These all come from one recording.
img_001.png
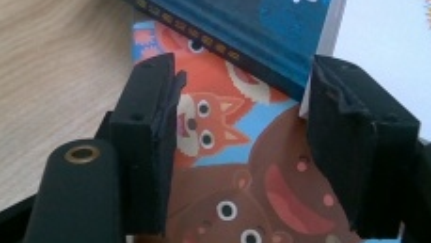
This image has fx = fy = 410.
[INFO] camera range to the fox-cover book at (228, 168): 11.8 centimeters.
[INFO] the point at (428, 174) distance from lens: 6.8 centimeters.
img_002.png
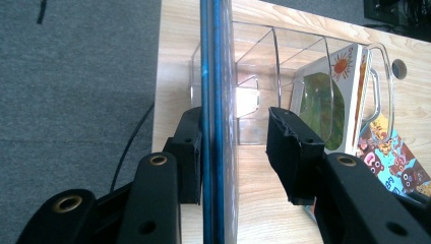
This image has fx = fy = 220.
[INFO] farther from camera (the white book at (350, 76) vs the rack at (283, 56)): The rack.
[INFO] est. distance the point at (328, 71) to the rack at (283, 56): 13.7 centimeters.
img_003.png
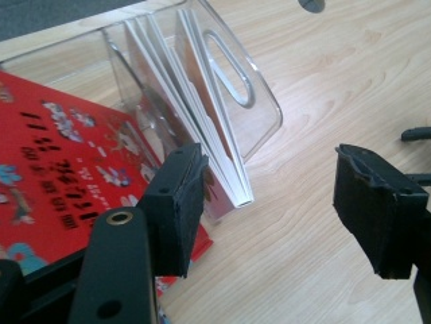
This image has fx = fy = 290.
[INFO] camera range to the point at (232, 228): 34.0 centimeters.
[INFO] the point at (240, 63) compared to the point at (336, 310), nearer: The point at (240, 63).
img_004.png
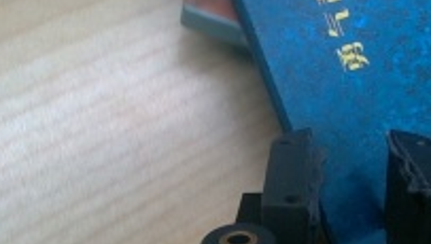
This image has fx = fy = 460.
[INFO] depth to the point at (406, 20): 11.7 centimeters.
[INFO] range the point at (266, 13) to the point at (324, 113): 2.8 centimeters.
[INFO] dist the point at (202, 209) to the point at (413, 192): 6.5 centimeters.
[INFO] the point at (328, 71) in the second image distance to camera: 29.7 centimeters.
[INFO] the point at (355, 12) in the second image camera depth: 141.9 centimeters.
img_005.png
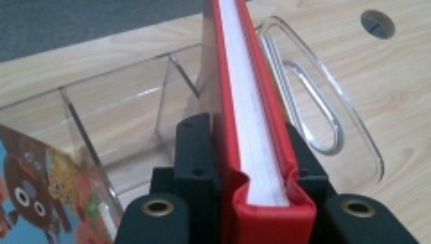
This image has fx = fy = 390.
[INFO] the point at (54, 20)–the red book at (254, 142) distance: 137.3 centimeters.
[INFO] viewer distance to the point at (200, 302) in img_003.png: 31.3 centimeters.
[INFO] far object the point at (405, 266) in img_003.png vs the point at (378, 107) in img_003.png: The point at (378, 107) in img_003.png.
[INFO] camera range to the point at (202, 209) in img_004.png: 12.8 centimeters.
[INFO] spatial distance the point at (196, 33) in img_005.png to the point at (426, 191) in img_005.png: 30.7 centimeters.
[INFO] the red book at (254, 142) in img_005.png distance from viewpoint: 8.3 centimeters.
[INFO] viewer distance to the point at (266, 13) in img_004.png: 11.2 centimeters.
